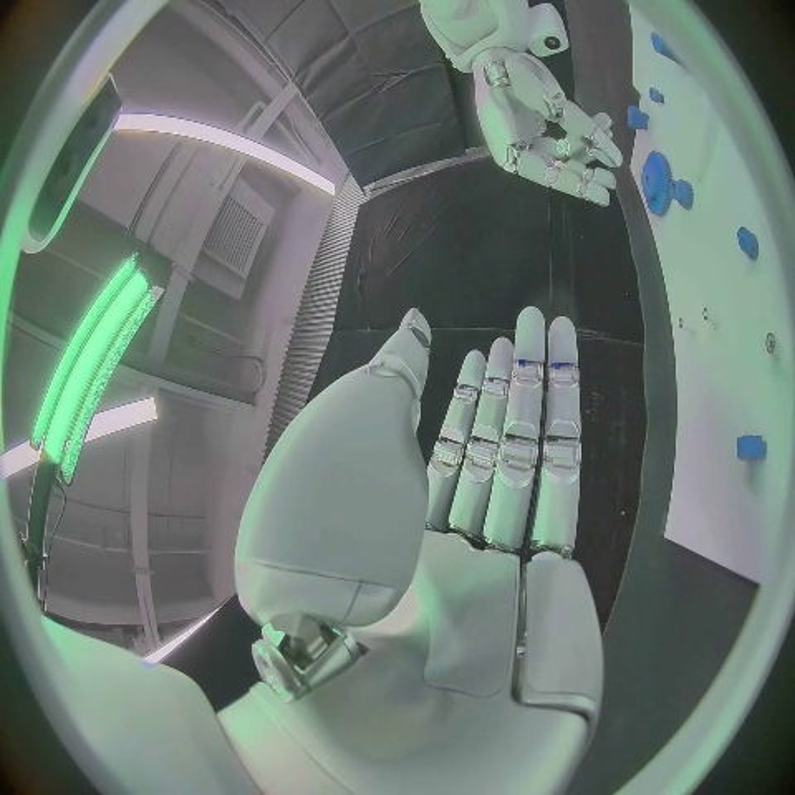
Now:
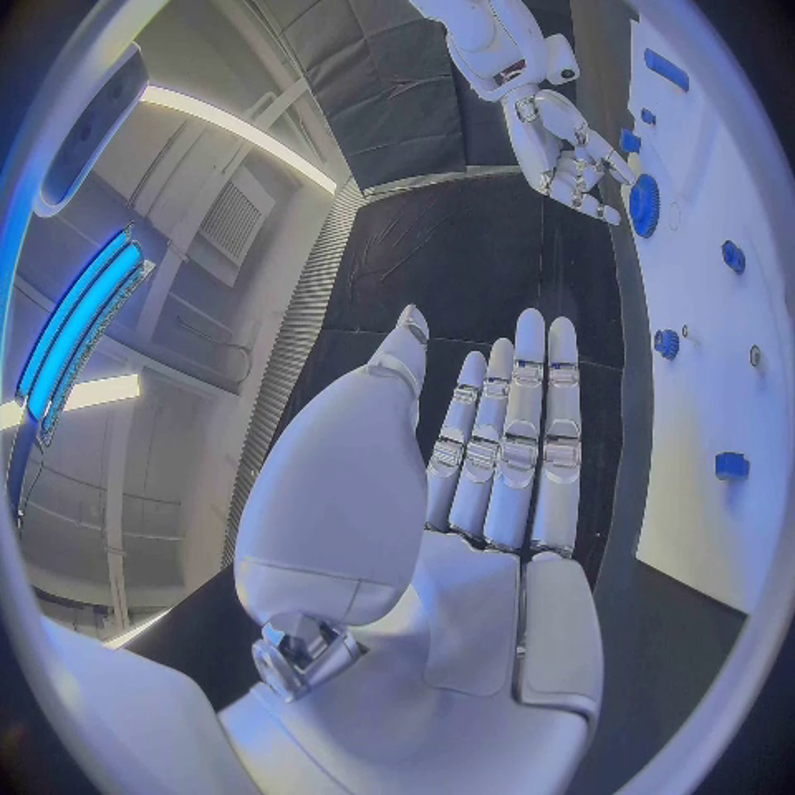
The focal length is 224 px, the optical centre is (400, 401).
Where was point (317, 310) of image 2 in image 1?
[326, 313]
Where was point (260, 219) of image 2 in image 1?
[262, 229]
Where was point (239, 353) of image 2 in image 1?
[252, 364]
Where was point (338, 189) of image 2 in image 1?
[337, 189]
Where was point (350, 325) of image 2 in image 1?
[361, 324]
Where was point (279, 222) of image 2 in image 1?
[281, 230]
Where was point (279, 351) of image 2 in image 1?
[291, 358]
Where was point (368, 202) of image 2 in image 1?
[369, 199]
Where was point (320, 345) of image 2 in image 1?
[332, 347]
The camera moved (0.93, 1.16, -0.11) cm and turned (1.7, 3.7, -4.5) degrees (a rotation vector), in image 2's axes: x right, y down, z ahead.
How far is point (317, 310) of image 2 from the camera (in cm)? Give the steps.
In image 1: (326, 313)
Lens distortion: too large to triangulate
Estimated depth ≈ 118.0 cm
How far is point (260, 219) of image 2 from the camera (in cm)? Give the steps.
In image 1: (262, 229)
Lens distortion: too large to triangulate
Estimated depth ≈ 146.6 cm
